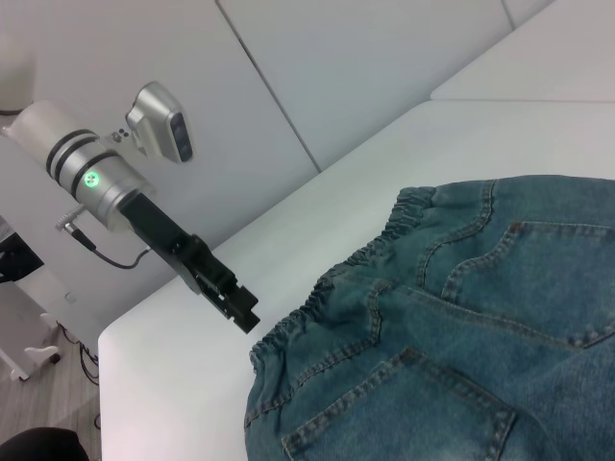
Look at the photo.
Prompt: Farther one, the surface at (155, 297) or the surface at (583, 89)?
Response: The surface at (155, 297), I'd say.

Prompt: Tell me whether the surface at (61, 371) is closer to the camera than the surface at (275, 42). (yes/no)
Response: No.

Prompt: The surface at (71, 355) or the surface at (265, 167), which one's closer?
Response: It's the surface at (265, 167).

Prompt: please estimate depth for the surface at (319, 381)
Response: Roughly 453 mm.

